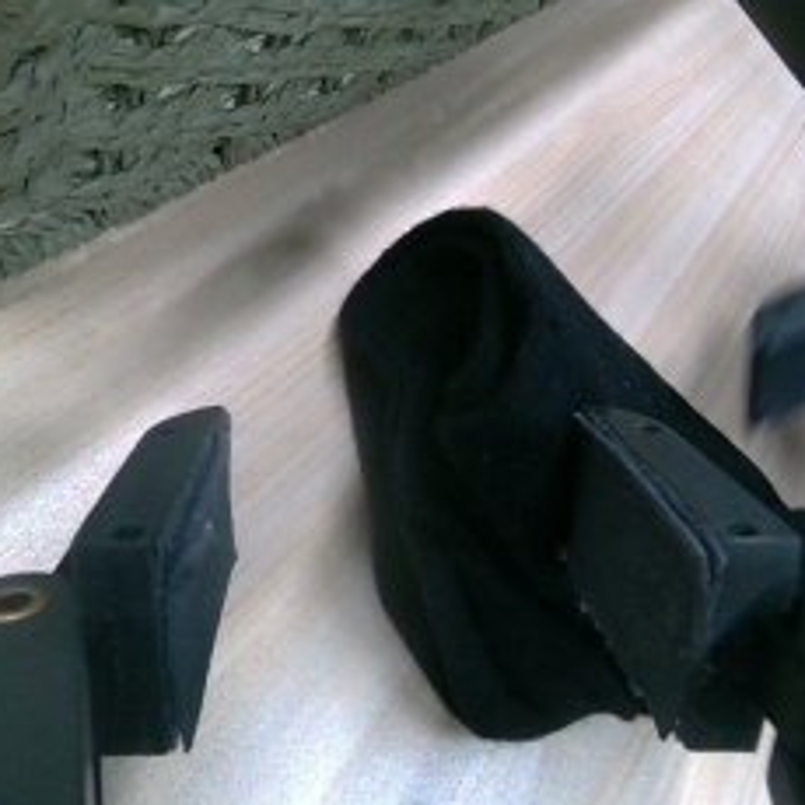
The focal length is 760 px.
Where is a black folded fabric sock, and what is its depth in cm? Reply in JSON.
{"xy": [481, 470], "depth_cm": 10.0}
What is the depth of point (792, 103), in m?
0.341
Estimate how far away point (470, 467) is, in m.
0.100
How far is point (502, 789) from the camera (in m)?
0.130
